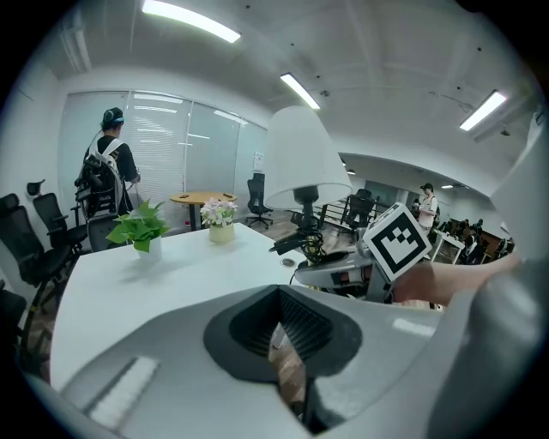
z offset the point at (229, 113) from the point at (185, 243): 1.5 m
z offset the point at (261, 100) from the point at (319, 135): 2.2 m
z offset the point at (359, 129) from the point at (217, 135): 0.4 m
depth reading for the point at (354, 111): 2.3 m
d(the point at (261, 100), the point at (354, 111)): 2.3 m
